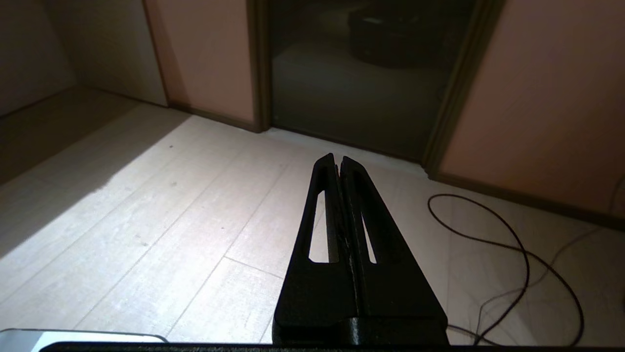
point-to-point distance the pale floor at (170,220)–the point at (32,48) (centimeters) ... 105.5
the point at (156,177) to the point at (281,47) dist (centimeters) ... 63.6
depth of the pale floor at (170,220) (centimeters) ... 95.4
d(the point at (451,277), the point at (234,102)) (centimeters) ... 102.4
